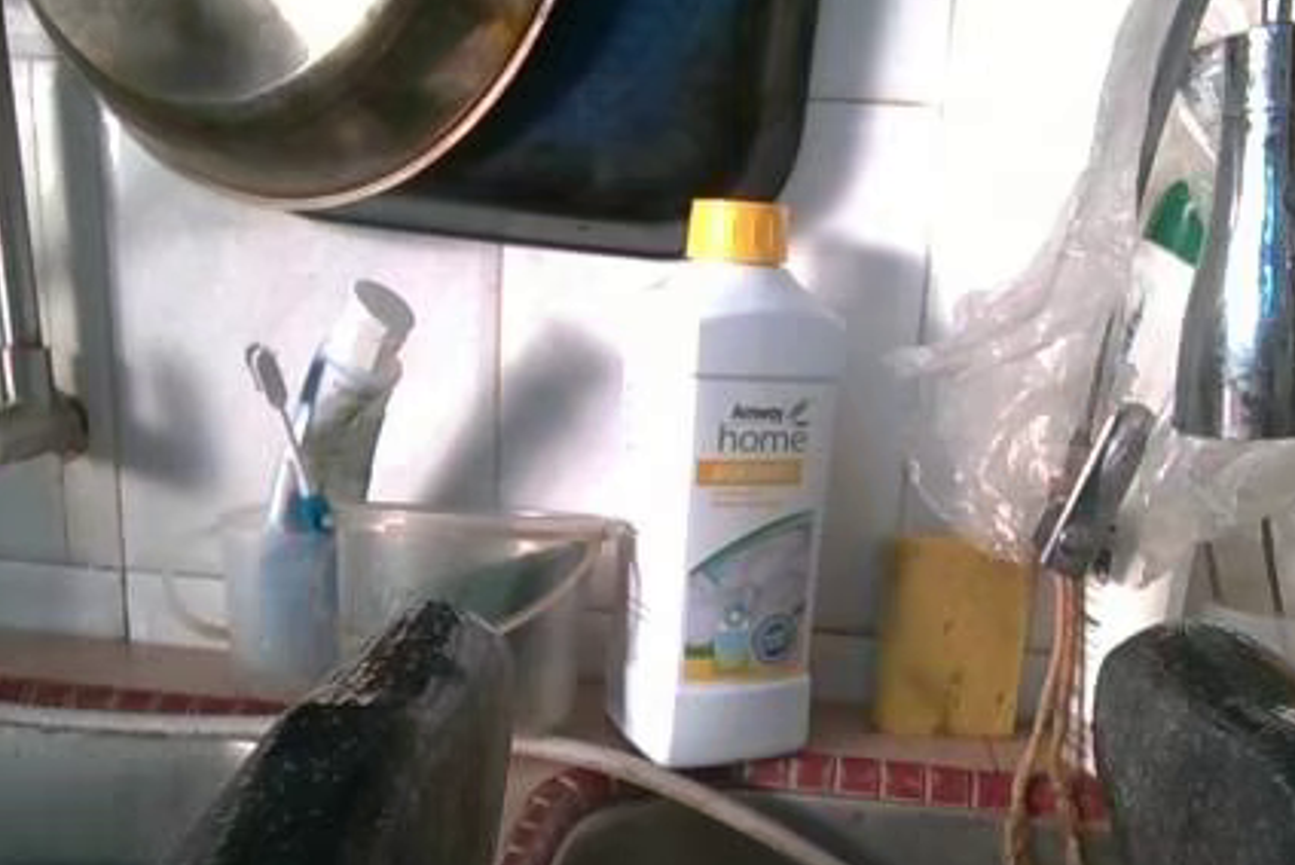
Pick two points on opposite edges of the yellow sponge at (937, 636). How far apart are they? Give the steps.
Actual size ≈ 6.4 cm
Edges: (880, 631), (1023, 645)
Size in pixels = √((1023 − 880)² + (645 − 631)²) = 144 px
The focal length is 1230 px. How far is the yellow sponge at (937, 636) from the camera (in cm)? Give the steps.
Depth = focal length × actual size / size in pixels = 1230 × 6.4 / 144 = 54.7 cm
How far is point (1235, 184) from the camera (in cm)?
35.1
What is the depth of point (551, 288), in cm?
56.9
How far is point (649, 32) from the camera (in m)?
0.49
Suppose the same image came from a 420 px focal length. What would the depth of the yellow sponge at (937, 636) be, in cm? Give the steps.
Depth = focal length × actual size / size in pixels = 420 × 6.4 / 144 = 18.7 cm
